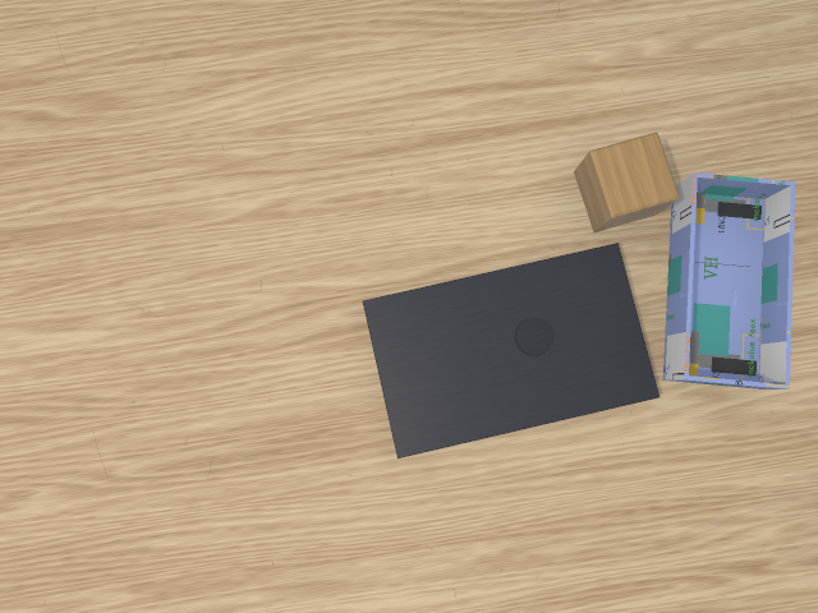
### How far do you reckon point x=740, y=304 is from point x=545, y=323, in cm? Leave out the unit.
12.8

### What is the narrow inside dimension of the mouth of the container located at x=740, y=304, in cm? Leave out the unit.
5.7

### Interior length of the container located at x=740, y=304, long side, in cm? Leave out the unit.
12.1

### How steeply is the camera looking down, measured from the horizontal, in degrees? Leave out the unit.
83

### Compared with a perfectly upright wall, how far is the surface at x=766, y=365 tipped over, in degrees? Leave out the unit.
0

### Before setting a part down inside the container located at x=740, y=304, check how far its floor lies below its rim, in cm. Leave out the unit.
3.1

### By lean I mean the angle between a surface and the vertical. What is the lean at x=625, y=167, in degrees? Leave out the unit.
90

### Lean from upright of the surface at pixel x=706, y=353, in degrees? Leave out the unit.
90

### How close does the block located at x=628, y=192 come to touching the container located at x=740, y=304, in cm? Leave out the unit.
1.0

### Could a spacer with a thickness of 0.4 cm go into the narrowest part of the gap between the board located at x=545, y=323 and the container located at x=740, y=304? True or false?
True

